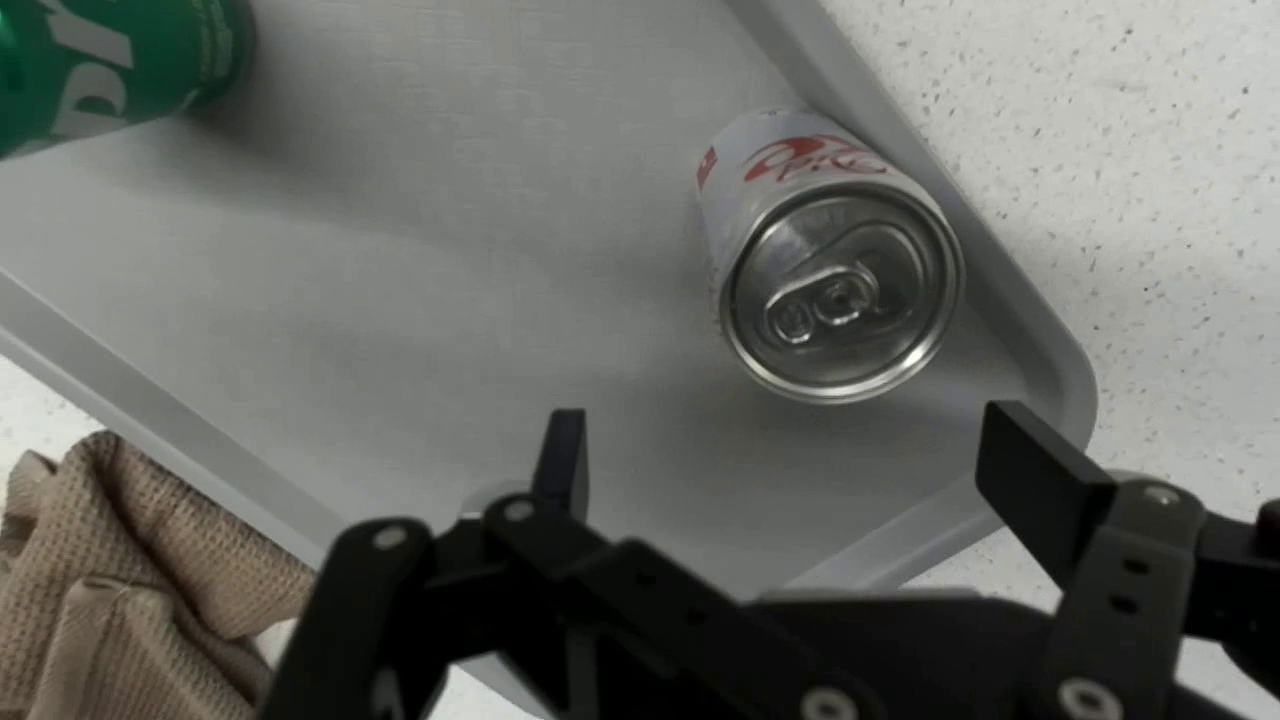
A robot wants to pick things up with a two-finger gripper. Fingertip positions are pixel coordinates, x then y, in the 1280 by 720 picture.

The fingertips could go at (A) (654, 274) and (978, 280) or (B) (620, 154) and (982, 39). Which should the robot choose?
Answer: A

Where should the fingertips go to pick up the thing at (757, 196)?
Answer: [[687, 327], [960, 177]]

